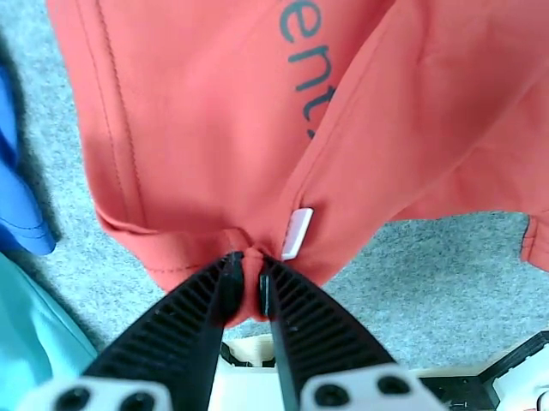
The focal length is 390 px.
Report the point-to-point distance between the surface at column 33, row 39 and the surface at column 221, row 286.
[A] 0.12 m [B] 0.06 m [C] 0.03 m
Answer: [A] 0.12 m
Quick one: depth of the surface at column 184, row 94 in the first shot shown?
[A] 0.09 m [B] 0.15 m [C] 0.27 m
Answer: [B] 0.15 m
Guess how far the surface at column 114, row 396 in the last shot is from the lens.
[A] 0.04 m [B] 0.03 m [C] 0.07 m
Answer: [C] 0.07 m
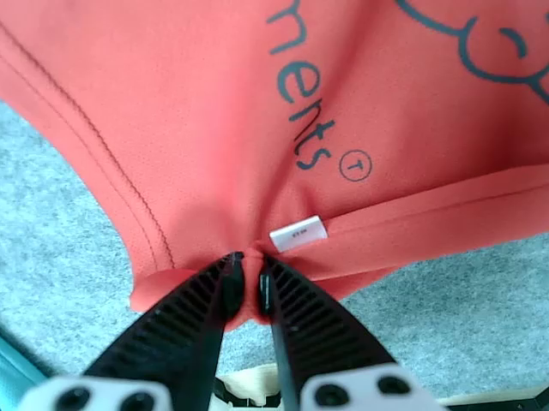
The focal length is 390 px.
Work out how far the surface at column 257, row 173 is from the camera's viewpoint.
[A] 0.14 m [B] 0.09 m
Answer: [A] 0.14 m
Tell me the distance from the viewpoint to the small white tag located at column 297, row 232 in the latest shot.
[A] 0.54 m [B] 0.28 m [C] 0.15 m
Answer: [C] 0.15 m
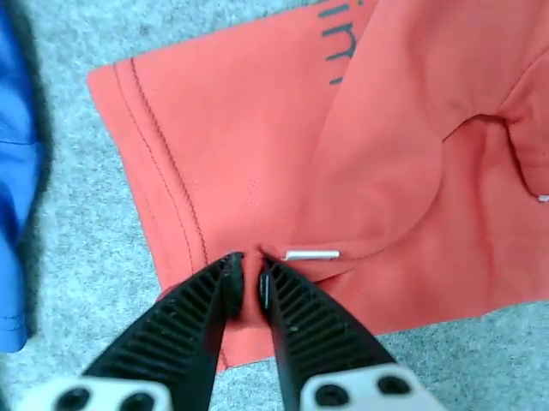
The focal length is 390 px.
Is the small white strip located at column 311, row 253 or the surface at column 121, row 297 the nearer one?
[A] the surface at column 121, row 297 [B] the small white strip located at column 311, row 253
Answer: [B] the small white strip located at column 311, row 253
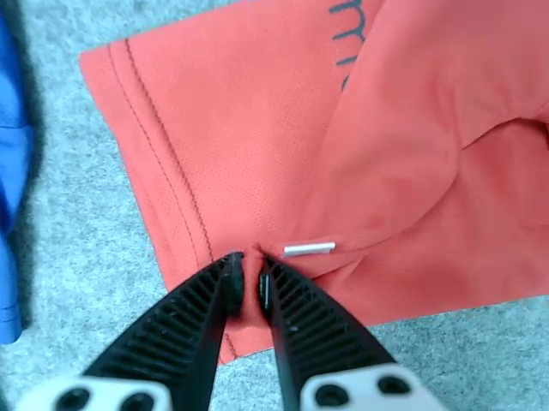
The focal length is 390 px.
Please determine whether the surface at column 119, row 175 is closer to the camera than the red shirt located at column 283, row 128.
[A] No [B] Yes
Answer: [A] No
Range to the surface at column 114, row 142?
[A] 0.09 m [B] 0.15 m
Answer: [B] 0.15 m
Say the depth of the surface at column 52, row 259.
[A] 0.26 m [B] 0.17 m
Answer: [B] 0.17 m
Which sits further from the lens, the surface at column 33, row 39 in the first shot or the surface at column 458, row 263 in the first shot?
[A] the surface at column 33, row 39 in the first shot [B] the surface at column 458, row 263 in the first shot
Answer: [B] the surface at column 458, row 263 in the first shot
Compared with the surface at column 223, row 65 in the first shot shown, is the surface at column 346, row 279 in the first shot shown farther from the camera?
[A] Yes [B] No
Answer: [A] Yes
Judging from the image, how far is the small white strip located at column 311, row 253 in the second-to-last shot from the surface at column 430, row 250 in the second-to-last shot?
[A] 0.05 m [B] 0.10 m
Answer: [A] 0.05 m
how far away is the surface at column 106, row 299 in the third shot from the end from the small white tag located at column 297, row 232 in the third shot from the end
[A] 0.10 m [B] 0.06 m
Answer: [A] 0.10 m
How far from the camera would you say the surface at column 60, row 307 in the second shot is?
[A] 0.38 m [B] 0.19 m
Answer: [B] 0.19 m
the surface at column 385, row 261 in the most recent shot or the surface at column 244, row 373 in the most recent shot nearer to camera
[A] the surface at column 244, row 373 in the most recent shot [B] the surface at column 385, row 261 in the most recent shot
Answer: [B] the surface at column 385, row 261 in the most recent shot
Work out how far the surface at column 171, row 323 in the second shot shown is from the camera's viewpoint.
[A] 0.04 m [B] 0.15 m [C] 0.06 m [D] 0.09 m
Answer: [D] 0.09 m
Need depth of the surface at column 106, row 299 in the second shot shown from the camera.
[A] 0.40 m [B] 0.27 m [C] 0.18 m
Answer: [C] 0.18 m
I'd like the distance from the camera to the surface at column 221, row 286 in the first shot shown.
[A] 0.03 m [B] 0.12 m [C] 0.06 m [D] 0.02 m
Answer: [B] 0.12 m
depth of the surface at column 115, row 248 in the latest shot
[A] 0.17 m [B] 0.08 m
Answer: [A] 0.17 m
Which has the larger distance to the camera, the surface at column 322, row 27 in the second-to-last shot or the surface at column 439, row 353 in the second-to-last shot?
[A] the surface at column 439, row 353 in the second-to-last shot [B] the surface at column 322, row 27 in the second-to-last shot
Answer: [A] the surface at column 439, row 353 in the second-to-last shot
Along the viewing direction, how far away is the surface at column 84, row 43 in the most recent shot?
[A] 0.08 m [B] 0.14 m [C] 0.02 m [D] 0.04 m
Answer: [B] 0.14 m
